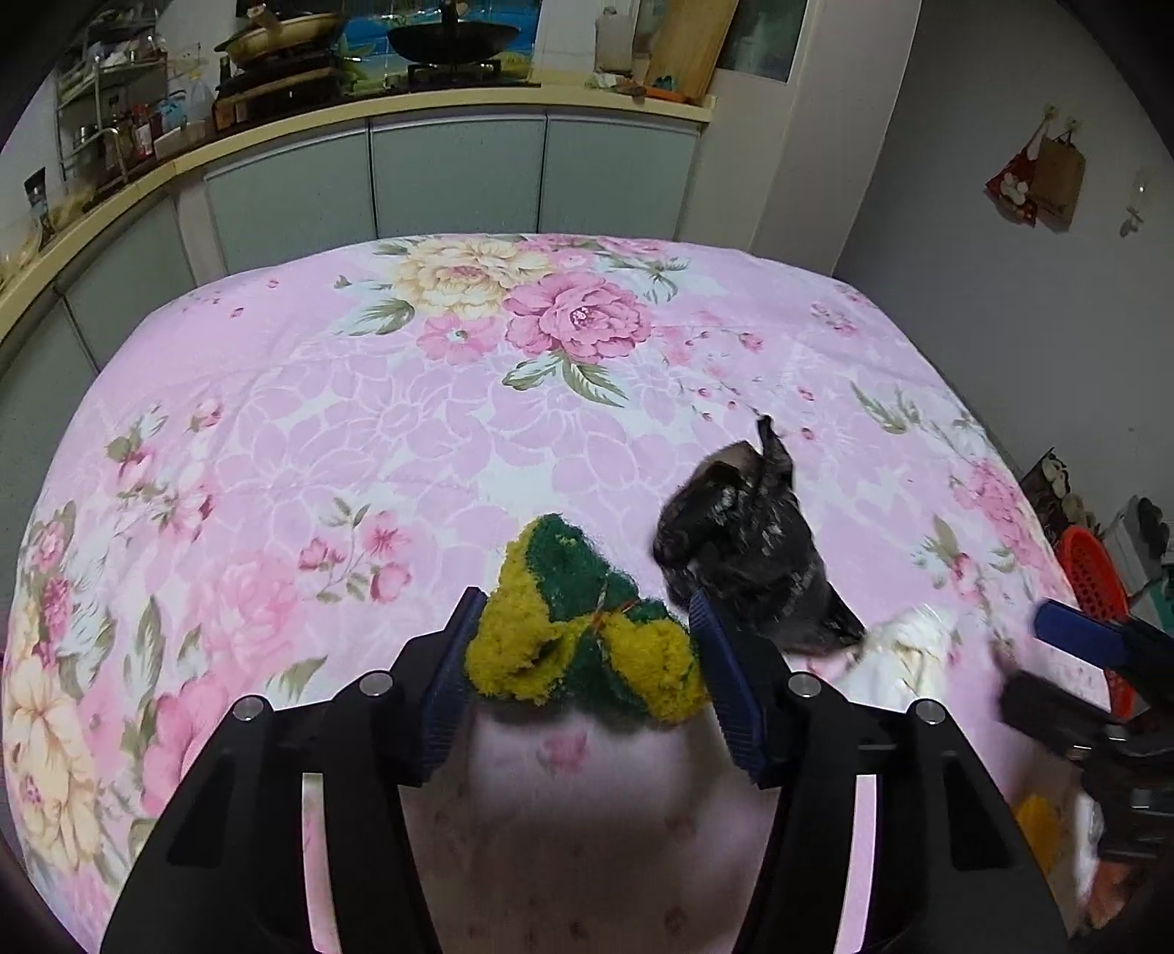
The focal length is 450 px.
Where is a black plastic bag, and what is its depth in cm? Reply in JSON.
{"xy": [731, 534], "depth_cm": 12.4}
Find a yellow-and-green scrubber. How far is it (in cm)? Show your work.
Pixel: (564, 627)
Opposite edges: (488, 600), (685, 631)
Span in the image = √((685 − 488)² + (631 − 600)²) = 199 px
True span ≈ 4.5 cm
Depth = focal length × true span ÷ span in the image = 450 × 4.5 ÷ 199 = 10.2 cm
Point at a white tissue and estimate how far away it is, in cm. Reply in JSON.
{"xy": [899, 667], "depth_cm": 11.8}
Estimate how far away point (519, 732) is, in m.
0.115
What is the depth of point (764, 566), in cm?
11.9
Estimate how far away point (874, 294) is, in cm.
181.1
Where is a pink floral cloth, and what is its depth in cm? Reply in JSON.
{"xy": [315, 448], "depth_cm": 16.2}
